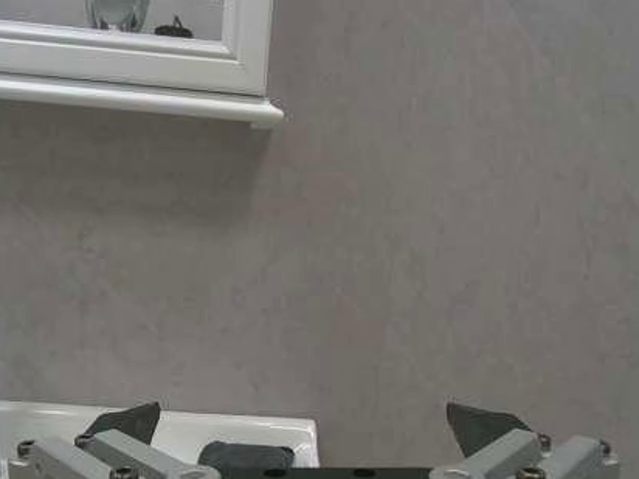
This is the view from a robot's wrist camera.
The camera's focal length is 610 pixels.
how far away is the dark towel @ (248, 453) from the camera in this shot Answer: around 67.3 centimetres
Depth reading at the spot at (354, 417)? Answer: around 76.2 centimetres
What's the extra depth of the spot at (267, 166) beyond the spot at (27, 31)? Answer: around 13.2 centimetres
the depth at the spot at (227, 194)? Answer: around 70.7 centimetres
Could you tell me how far apart the spot at (27, 31) and the dark towel @ (248, 453) really are? Answer: around 49.8 centimetres
which one is more distant the spot at (134, 42) or the spot at (596, 160) Answer: the spot at (596, 160)
